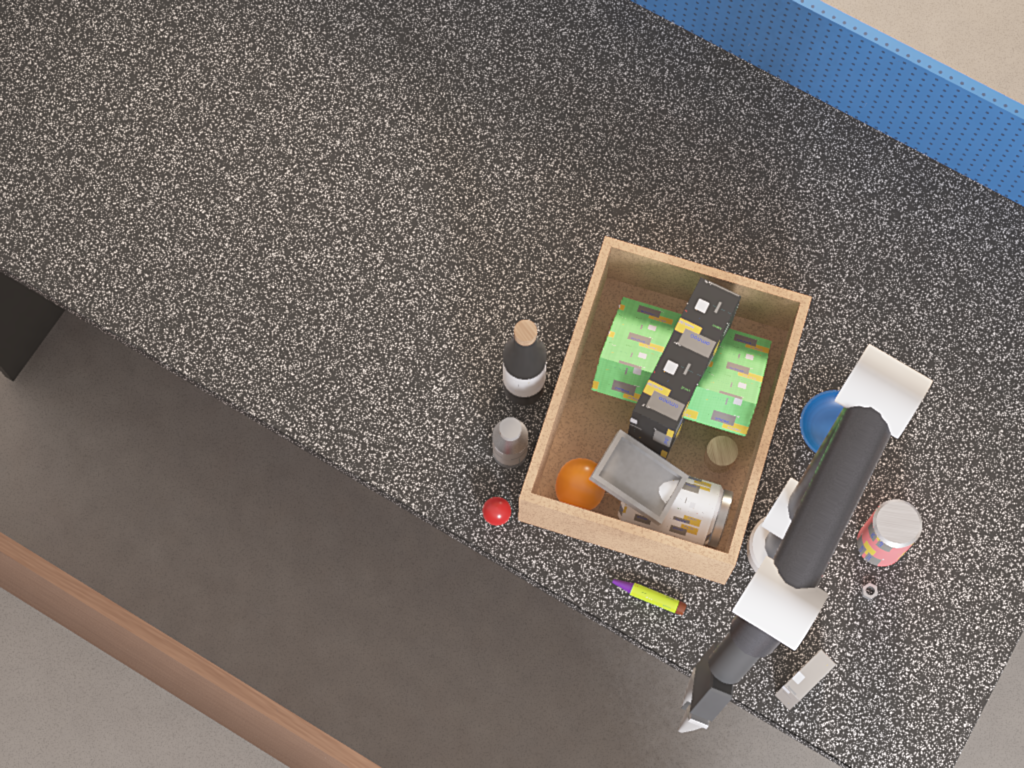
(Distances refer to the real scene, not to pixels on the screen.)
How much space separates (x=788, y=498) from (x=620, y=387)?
30.2 cm

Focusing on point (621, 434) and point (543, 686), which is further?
point (543, 686)

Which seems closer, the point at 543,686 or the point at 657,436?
the point at 657,436

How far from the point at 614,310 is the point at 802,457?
344 mm

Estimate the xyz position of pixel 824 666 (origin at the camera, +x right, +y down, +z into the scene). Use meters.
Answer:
(0.412, 0.372, 2.358)

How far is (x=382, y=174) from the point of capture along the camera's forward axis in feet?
8.782

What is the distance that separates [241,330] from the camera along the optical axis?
8.523 feet

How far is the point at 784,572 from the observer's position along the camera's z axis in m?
1.978

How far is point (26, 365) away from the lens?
11.627 feet

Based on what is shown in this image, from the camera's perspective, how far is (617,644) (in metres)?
3.373

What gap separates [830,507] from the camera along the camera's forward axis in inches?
77.63

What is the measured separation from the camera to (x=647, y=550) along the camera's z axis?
2.440 m

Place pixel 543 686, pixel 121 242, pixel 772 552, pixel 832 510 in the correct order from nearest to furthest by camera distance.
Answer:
pixel 832 510, pixel 772 552, pixel 121 242, pixel 543 686

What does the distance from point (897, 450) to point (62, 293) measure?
1229 millimetres

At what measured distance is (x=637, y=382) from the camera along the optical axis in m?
2.448

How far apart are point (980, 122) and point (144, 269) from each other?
122.4 cm

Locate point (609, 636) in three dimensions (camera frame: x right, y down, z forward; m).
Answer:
(0.184, 0.477, 3.378)

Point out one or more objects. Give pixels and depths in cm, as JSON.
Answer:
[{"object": "ball", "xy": [496, 511], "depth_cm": 247.4}, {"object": "can", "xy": [889, 532], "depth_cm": 238.1}]
